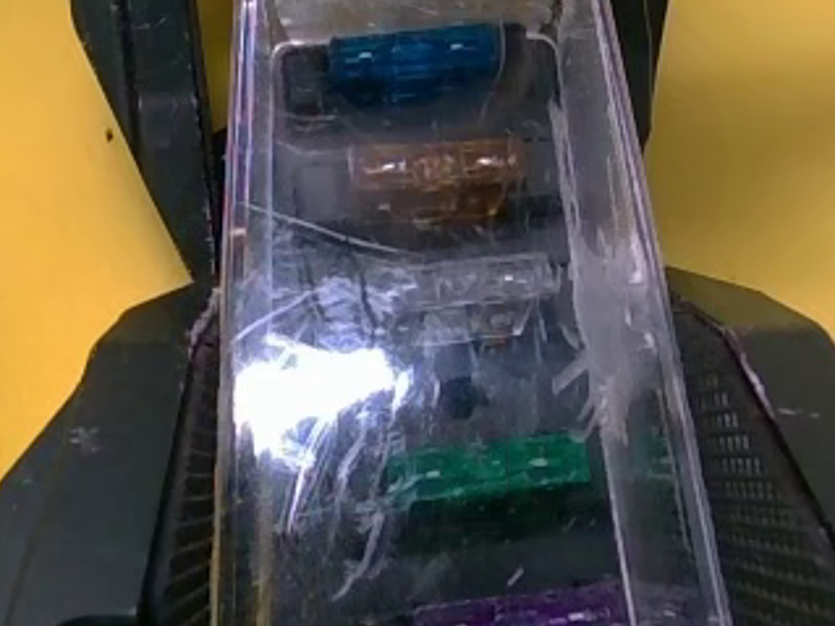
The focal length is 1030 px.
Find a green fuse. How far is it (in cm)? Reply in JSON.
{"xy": [537, 464], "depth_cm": 8.6}
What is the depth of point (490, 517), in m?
0.084
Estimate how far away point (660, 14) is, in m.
0.134
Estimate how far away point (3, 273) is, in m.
0.136
